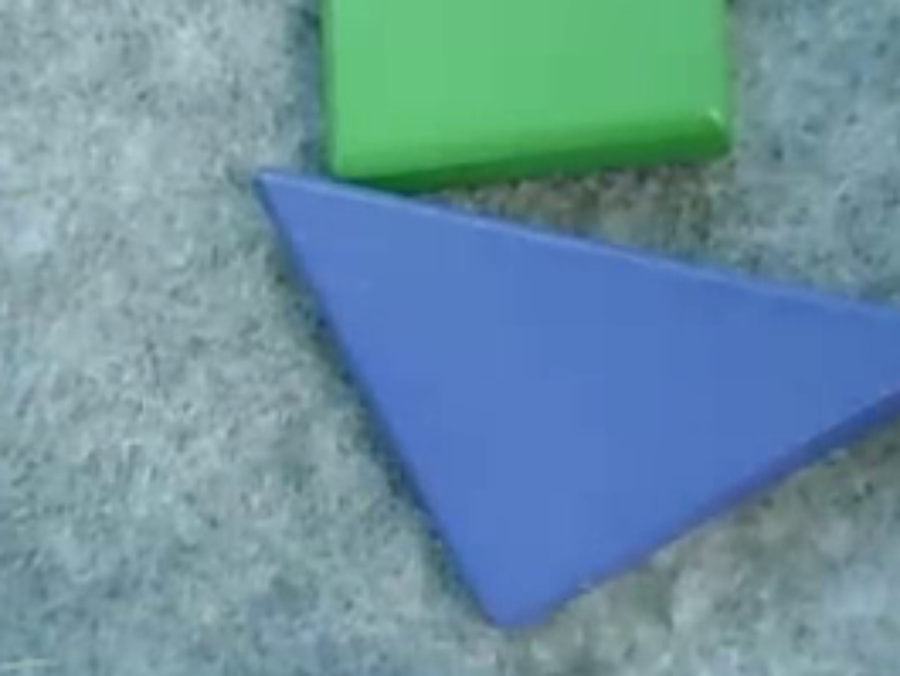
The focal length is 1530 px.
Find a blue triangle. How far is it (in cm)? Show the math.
Position in the image: (582, 399)
Opposite edges: (544, 616), (627, 248)
Span in pixels = √((627 − 544)² + (616 − 248)²) = 377 px
True span ≈ 3.1 cm
Distance from the camera = focal length × true span / span in pixels = 1530 × 3.1 / 377 = 12.6 cm
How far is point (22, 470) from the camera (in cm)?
14.5
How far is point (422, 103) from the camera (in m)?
0.13
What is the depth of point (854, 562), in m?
0.13
